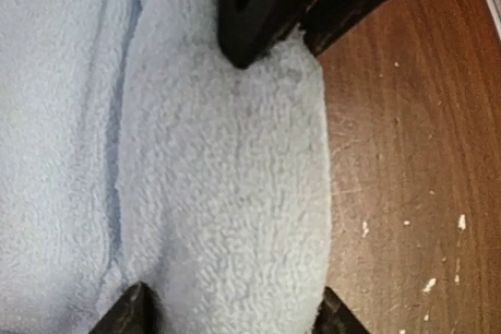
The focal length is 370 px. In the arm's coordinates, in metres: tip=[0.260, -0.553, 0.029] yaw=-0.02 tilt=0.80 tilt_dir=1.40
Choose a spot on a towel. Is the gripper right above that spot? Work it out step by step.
Towel: at (82, 153)
Spot straight below the gripper: (228, 306)
Offset right in the image ≈ -0.045 m
Offset up in the image ≈ 0.043 m
Image right, in the arm's axes = (cos(yaw), sin(yaw)) = (cos(-0.02), sin(-0.02)) = (1.000, -0.020)
Image up, in the arm's axes = (-sin(yaw), cos(yaw)) = (0.020, 1.000)
Move = offset right × image right + offset up × image up = -0.045 × (1.000, -0.020) + 0.043 × (0.020, 1.000) = (-0.044, 0.044) m
Goal = tip + move = (0.260, -0.553) + (-0.044, 0.044) = (0.216, -0.509) m
Distance to move = √((-0.044)² + 0.044²) = 0.062 m
Lined up (within 0.02 m)? 0.062 ≥ 0.02, so no
